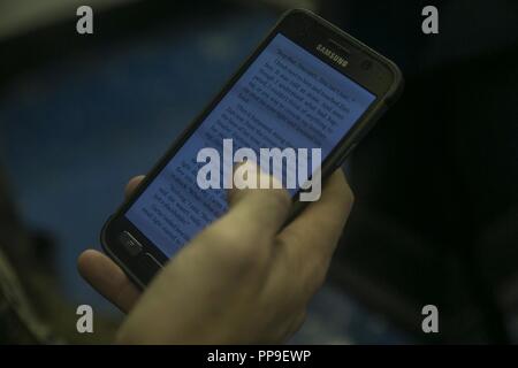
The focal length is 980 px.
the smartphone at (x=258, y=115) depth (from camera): 45.7 cm.
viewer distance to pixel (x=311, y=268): 41.0 cm.
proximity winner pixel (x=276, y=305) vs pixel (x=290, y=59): Pixel (x=276, y=305).
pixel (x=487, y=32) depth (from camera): 52.4 cm.
